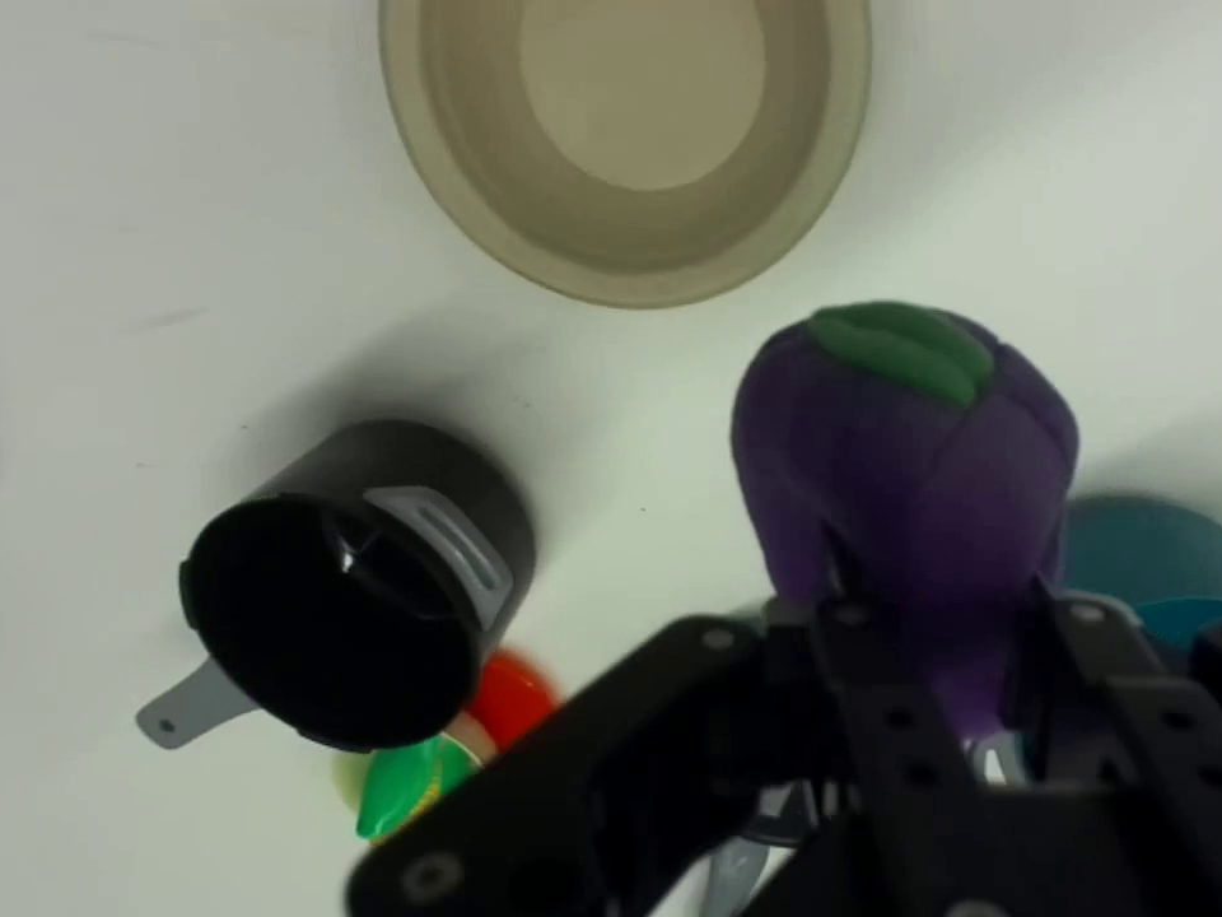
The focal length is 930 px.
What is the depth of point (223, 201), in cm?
36.6
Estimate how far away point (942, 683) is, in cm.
14.2
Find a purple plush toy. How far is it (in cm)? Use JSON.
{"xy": [901, 437], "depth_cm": 14.3}
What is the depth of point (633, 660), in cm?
11.7
